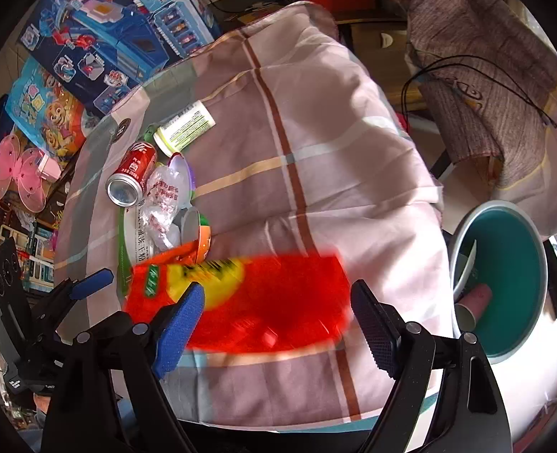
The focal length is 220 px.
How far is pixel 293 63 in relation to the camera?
251 millimetres

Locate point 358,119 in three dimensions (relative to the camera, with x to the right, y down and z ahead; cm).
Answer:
(8.3, -11.1, 19.9)

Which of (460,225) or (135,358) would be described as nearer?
(135,358)

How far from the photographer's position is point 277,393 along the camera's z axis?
16.3cm

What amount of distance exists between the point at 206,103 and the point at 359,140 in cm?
28.1

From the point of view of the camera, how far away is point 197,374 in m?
0.19

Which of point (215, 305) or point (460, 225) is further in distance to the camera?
point (460, 225)

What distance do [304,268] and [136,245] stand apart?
0.21 meters

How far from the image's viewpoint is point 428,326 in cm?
14.4

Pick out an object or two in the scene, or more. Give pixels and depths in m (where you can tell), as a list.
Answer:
- black cable [508, 92]
- pink cup [477, 296]
- blurred bag [259, 300]: 0.164 m
- orange cup [198, 235]: 0.211 m
- teal bin [502, 278]

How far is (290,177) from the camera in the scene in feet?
0.76

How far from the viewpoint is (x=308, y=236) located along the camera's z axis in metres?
0.19

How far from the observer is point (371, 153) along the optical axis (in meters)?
0.20

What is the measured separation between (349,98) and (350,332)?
0.23 meters

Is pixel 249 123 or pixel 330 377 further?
pixel 249 123

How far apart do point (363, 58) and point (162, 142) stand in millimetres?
529

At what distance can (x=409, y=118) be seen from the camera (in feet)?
2.37

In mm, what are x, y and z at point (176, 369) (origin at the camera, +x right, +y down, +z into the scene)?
(-121, 170, 201)
